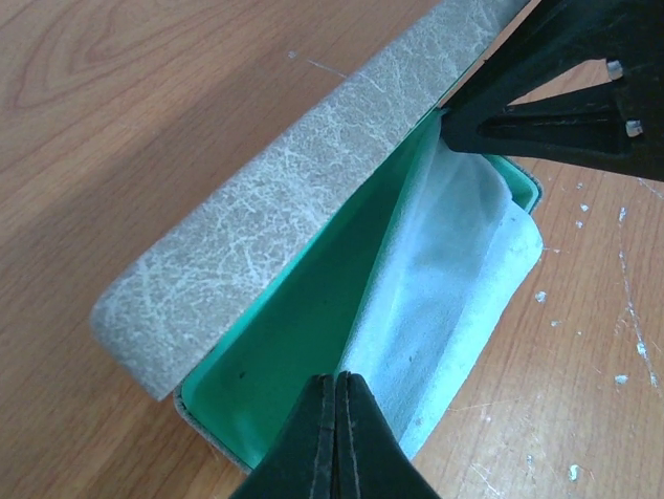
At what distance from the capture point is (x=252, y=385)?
131 mm

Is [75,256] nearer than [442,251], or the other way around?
[75,256]

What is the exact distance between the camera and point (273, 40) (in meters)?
0.200

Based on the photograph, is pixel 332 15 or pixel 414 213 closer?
pixel 414 213

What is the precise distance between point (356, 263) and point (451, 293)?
37mm

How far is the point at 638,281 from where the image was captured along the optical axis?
19.8 centimetres

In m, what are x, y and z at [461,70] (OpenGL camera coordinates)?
(0.031, 0.043, -0.098)

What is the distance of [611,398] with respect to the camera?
167 mm

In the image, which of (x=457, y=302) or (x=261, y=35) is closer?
(x=457, y=302)

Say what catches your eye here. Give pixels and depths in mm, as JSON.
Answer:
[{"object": "pale blue cloth", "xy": [447, 270], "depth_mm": 154}, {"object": "mottled grey lid", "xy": [301, 197], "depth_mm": 70}]

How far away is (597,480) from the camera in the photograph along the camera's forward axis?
0.495ft

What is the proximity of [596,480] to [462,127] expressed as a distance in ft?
0.461

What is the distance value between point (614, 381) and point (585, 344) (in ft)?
0.059

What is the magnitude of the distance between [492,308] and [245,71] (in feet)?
0.486

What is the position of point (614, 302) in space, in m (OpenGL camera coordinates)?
(0.131, -0.025, -0.189)

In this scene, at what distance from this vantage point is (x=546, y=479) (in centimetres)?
14.6

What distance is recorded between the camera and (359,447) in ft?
0.204

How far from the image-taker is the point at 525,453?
0.148 meters
